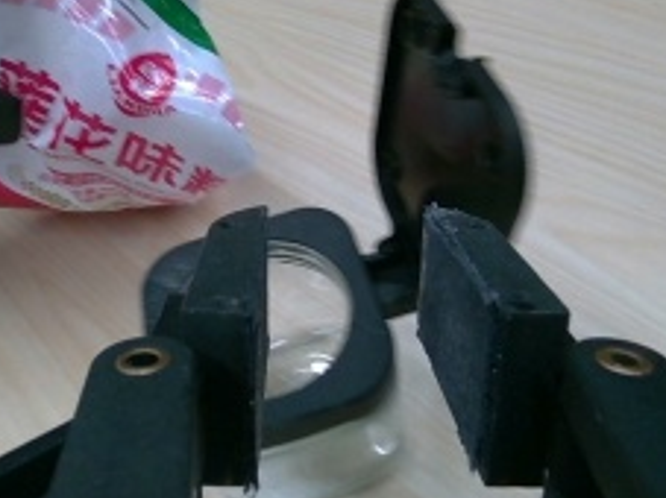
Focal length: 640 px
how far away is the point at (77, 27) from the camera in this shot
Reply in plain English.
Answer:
I'd say 21.8 cm.
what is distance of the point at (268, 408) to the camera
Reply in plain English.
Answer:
That's 17.9 cm.
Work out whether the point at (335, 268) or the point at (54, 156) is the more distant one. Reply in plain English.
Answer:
The point at (54, 156), it's more distant.
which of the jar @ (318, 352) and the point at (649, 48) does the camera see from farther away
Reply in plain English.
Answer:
The farther one is the point at (649, 48).
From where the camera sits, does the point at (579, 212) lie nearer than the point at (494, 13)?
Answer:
Yes.
